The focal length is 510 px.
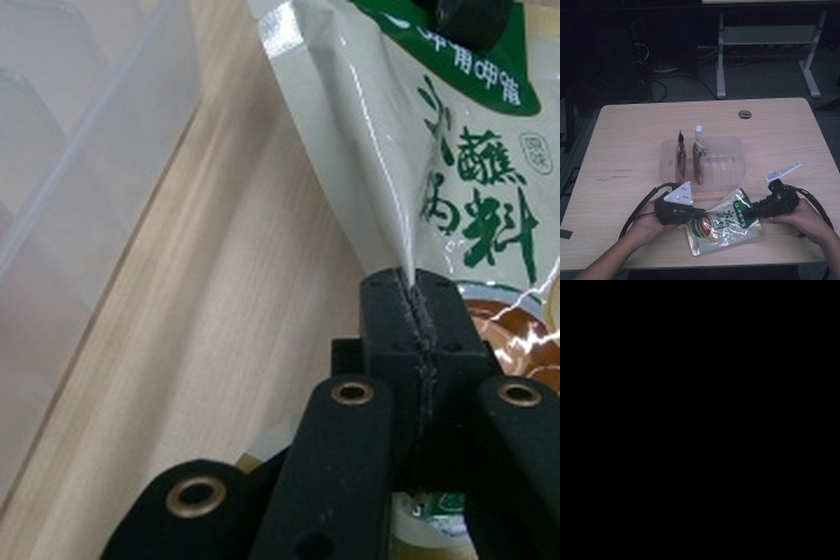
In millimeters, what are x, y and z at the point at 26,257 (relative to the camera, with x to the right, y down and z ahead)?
(-53, -5, 118)

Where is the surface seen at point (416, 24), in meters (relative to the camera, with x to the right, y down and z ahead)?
(0.040, -0.076, 0.145)

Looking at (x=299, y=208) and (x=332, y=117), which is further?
(x=299, y=208)

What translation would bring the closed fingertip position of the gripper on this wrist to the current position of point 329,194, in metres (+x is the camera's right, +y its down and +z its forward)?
(-0.016, -0.027, 0.003)

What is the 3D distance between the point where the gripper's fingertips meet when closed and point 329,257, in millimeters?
53

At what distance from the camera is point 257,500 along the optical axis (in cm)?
6.0

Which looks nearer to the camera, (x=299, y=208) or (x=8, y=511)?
(x=8, y=511)

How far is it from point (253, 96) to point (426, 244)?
0.118 meters

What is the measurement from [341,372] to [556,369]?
0.177 ft

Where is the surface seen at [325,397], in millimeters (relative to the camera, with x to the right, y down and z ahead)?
(6, 16, 68)

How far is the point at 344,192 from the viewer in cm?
11.1

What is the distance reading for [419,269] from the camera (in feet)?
0.325

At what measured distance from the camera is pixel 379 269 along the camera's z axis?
4.39 inches

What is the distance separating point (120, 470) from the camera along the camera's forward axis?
13.6 centimetres

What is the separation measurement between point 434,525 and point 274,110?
0.157 meters

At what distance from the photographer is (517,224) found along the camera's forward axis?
12.3cm

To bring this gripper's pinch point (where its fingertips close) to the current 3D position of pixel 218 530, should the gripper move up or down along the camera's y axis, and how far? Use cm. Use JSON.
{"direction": "down", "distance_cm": 1.9}

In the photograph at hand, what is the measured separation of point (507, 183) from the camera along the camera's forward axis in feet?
0.431

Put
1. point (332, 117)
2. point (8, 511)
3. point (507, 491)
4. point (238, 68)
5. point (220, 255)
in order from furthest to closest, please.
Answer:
point (238, 68) > point (220, 255) > point (8, 511) > point (332, 117) > point (507, 491)

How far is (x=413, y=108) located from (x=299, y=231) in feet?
0.195

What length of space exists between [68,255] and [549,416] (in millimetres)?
116

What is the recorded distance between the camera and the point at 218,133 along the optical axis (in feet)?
0.628

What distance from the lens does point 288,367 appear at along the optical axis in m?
0.144

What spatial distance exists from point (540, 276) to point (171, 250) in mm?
110

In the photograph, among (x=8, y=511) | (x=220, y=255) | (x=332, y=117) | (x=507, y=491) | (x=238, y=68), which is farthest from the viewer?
(x=238, y=68)

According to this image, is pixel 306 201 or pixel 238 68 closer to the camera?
pixel 306 201

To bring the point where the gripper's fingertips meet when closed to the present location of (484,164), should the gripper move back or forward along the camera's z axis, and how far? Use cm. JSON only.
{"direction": "forward", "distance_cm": 2.2}
